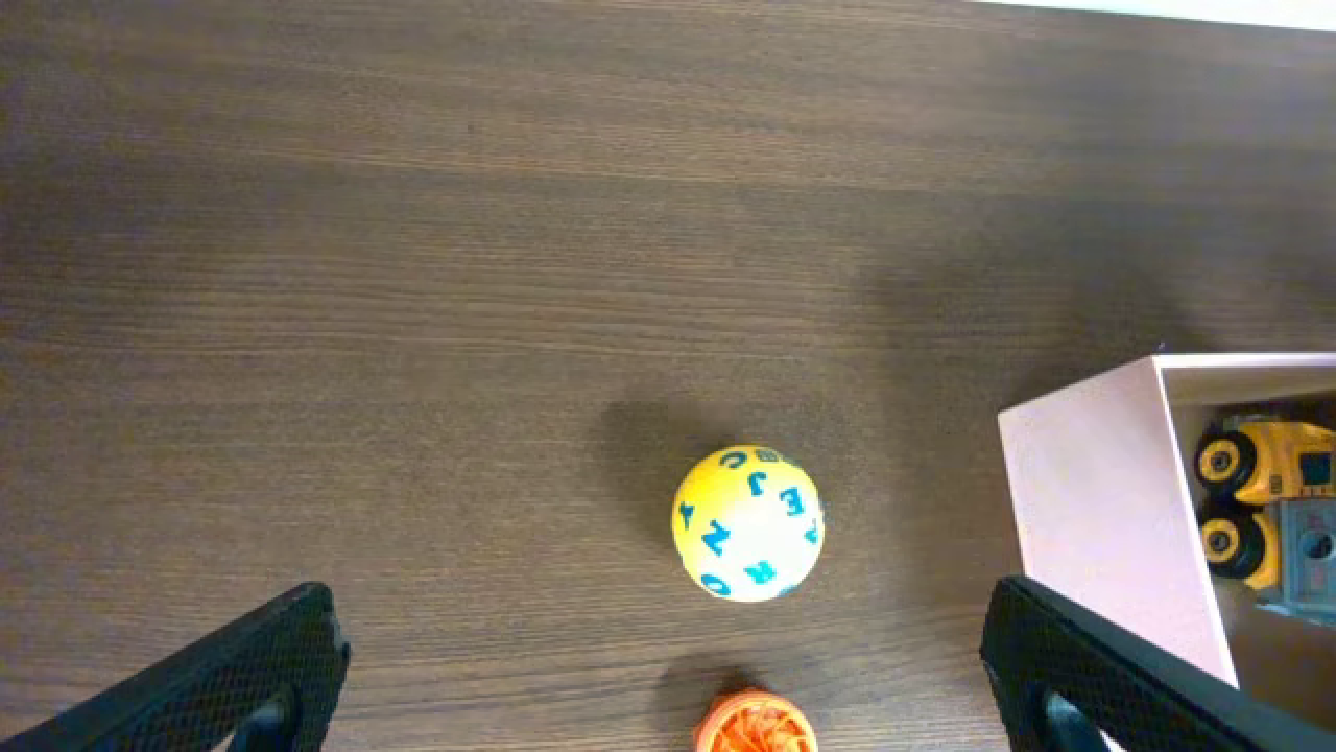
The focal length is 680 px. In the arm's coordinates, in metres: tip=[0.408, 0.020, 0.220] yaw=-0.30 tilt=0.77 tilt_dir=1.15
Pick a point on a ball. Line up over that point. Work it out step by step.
Ball: pixel (748, 512)
Where the gripper would land: (609, 599)
Offset right in the image ≈ 0.052 m
Offset up in the image ≈ 0.035 m
Image right, in the arm's axes = (cos(yaw), sin(yaw)) = (cos(-0.30), sin(-0.30)) = (0.955, -0.296)
Image up, in the arm's axes = (-sin(yaw), cos(yaw)) = (0.296, 0.955)
Move = offset right · image right + offset up · image up = 0.052 · (0.955, -0.296) + 0.035 · (0.296, 0.955) = (0.060, 0.018) m
Goal = tip + move = (0.408, 0.020) + (0.060, 0.018) = (0.468, 0.038) m
Distance to move = √(0.060² + 0.018²) = 0.063 m
Lined up before the move (within 0.02 m)? 0.063 ≥ 0.02, so no
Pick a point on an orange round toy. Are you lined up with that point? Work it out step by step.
Orange round toy: pixel (754, 721)
Where the gripper would land: (609, 599)
Offset right in the image ≈ 0.063 m
Offset up in the image ≈ -0.049 m
Image right, in the arm's axes = (cos(yaw), sin(yaw)) = (cos(-0.30), sin(-0.30)) = (0.955, -0.296)
Image up, in the arm's axes = (-sin(yaw), cos(yaw)) = (0.296, 0.955)
Move = offset right · image right + offset up · image up = 0.063 · (0.955, -0.296) + (-0.049) · (0.296, 0.955) = (0.046, -0.065) m
Goal = tip + move = (0.408, 0.020) + (0.046, -0.065) = (0.454, -0.045) m
Distance to move = √(0.046² + (-0.065)²) = 0.080 m
Lined up (within 0.02 m)? 0.080 ≥ 0.02, so no
